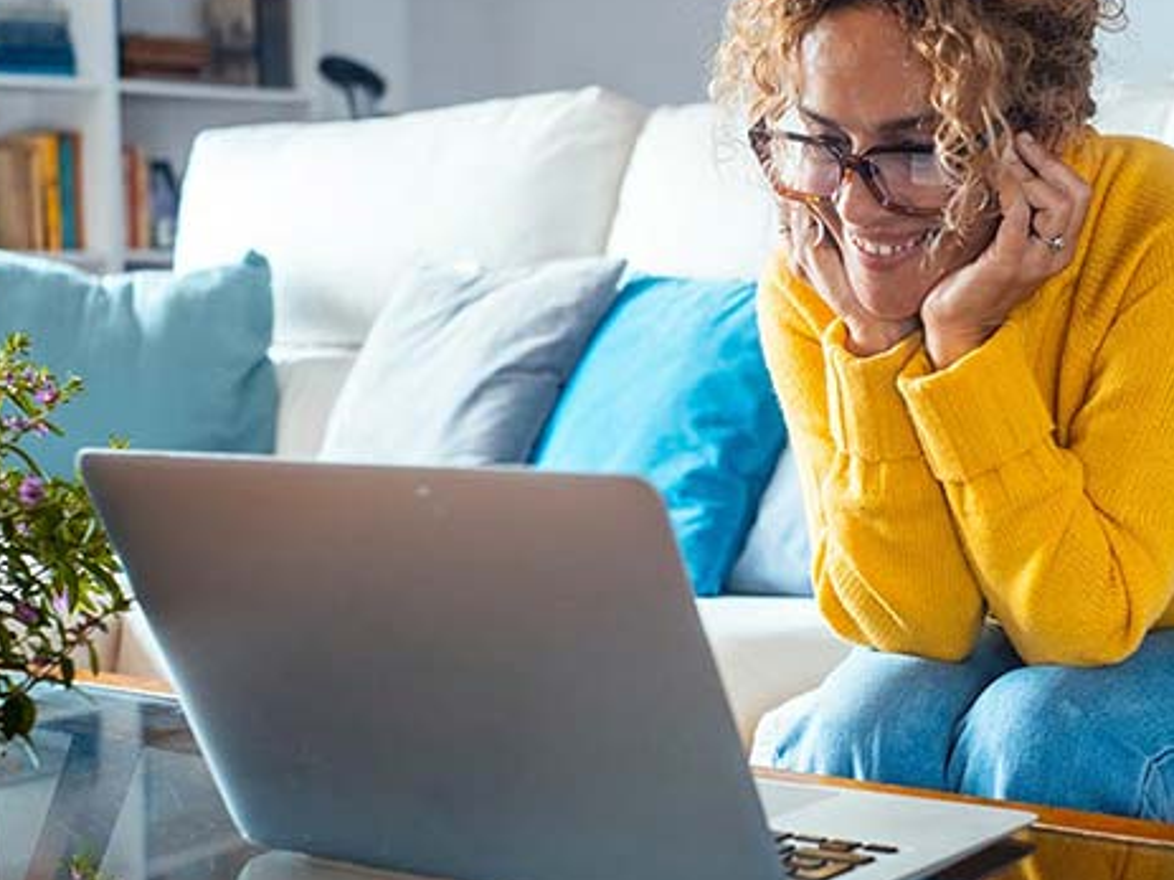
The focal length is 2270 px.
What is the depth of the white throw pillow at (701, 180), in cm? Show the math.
Endpoints: (691, 104), (691, 277)
Physical size ≈ 20.1 cm
Size in the image = 277 − 104 = 173 px
Depth = focal length × physical size ÷ size in the image = 2270 × 20.1 ÷ 173 = 263.7 cm
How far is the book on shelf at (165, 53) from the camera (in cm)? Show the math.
Endpoints: (119, 54), (211, 57)
Physical size ≈ 18.5 cm
Size in the image = √((211 − 119)² + (57 − 54)²) = 92 px
Depth = focal length × physical size ÷ size in the image = 2270 × 18.5 ÷ 92 = 456.5 cm
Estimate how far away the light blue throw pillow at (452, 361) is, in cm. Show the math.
Endpoints: (318, 457), (622, 261)
Physical size ≈ 41.1 cm
Size in the image = √((622 − 318)² + (457 − 261)²) = 362 px
Depth = focal length × physical size ÷ size in the image = 2270 × 41.1 ÷ 362 = 257.7 cm
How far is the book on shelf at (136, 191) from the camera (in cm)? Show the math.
Endpoints: (133, 144), (139, 251)
Physical size ≈ 21.4 cm
Size in the image = √((139 − 133)² + (251 − 144)²) = 107 px
Depth = focal length × physical size ÷ size in the image = 2270 × 21.4 ÷ 107 = 454.0 cm
